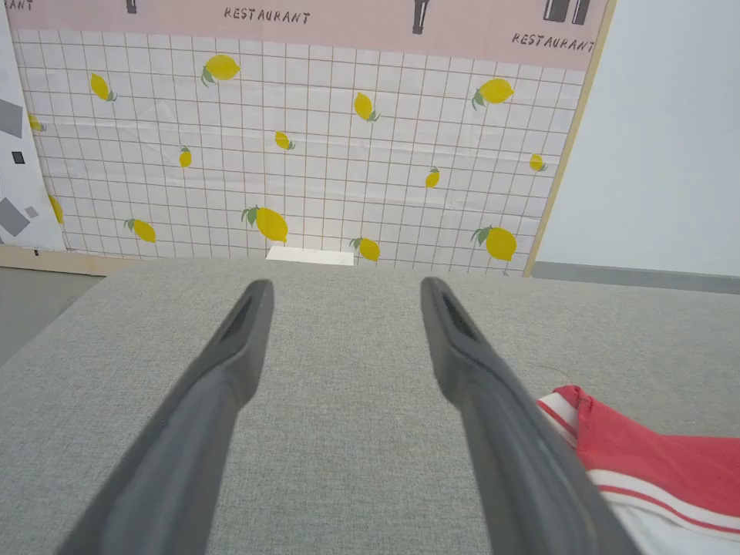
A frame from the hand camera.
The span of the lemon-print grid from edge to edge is 46 cm.
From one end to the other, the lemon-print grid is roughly 125 cm.
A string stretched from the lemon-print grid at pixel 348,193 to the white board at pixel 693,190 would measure 101 cm.
